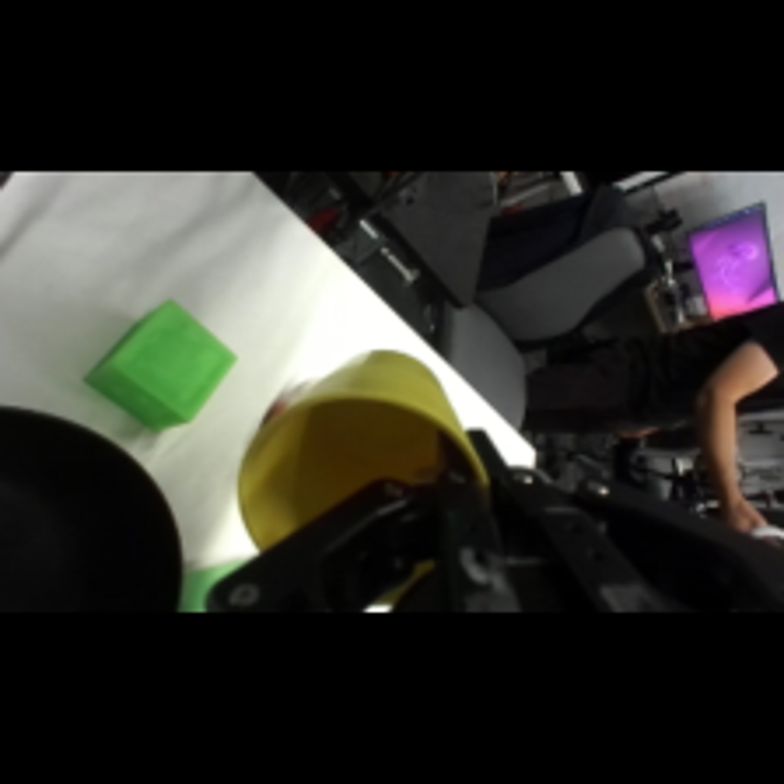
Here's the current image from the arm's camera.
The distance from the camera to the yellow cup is 7.7 in.
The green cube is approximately 2.9 in in width.
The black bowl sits 9.3 in from the camera.
